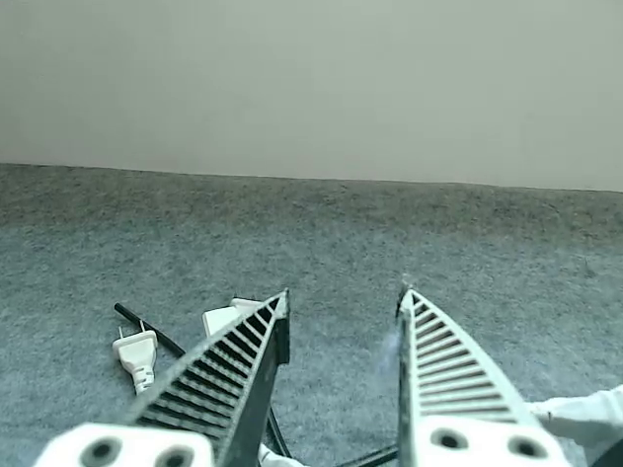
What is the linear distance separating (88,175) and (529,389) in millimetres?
418

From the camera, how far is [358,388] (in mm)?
252

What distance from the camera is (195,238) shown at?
1.192ft

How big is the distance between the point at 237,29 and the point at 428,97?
0.19m

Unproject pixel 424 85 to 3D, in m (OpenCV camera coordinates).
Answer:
(0.106, -0.139, 0.421)

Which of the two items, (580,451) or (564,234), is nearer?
(580,451)

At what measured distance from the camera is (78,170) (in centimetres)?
44.8

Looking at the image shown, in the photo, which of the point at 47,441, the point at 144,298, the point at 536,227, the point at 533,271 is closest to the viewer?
the point at 47,441

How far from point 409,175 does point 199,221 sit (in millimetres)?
226

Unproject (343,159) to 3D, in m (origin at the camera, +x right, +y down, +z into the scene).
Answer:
(0.033, -0.077, 0.463)

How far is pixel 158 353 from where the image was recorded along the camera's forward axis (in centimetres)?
26.4

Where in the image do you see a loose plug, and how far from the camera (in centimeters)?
[135,351], 25.1 centimeters

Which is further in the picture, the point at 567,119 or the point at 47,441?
the point at 567,119

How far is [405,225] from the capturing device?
399 millimetres

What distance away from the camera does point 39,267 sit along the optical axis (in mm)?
321

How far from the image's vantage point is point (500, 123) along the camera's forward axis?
1.450 ft

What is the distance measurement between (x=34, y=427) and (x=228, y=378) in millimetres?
182

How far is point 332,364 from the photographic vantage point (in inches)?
10.40
